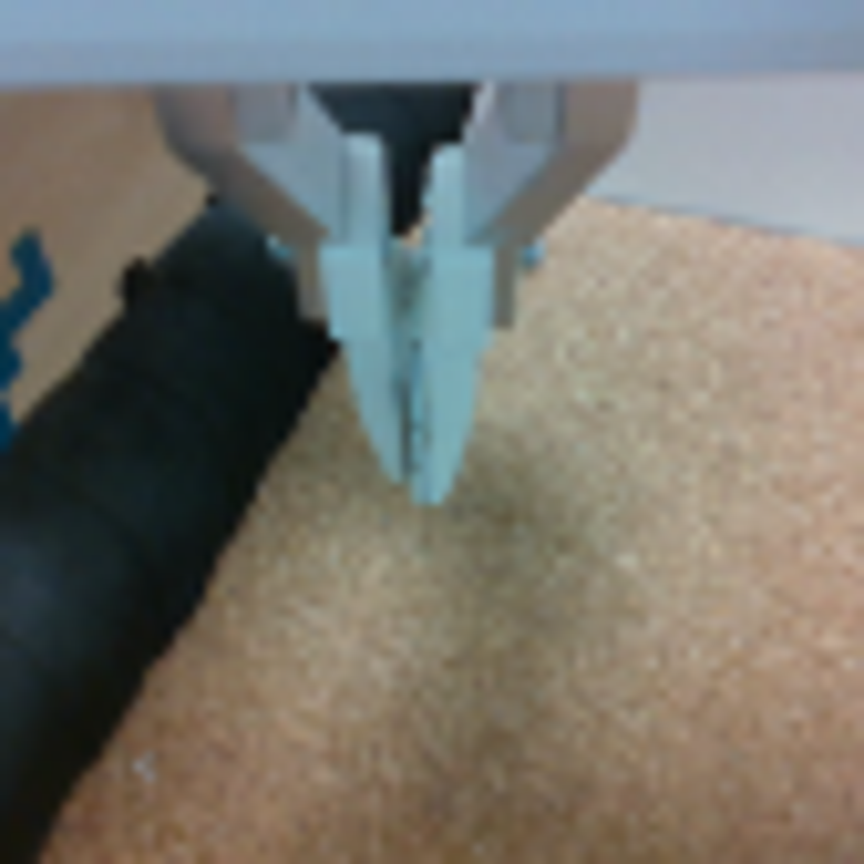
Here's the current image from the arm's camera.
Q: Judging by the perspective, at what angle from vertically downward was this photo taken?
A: 41°.
